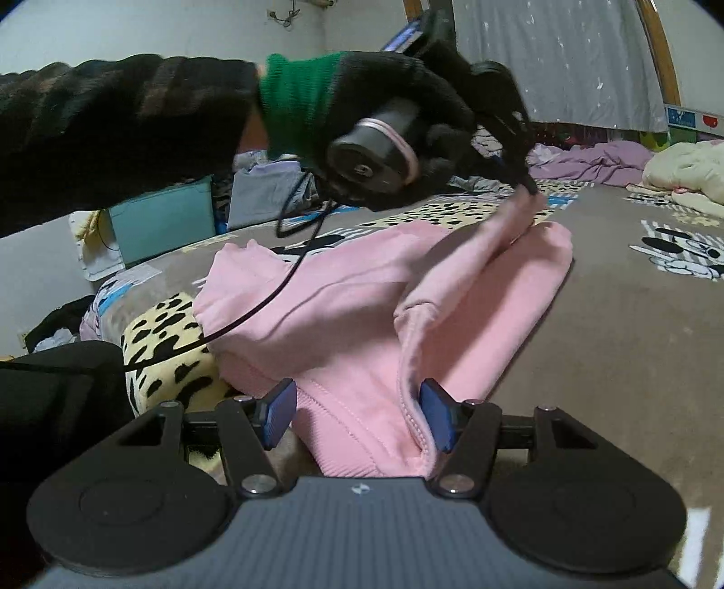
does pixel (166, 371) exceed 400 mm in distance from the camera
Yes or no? No
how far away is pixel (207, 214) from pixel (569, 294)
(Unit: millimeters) 1449 mm
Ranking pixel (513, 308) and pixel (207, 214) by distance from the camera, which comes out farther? Pixel (207, 214)
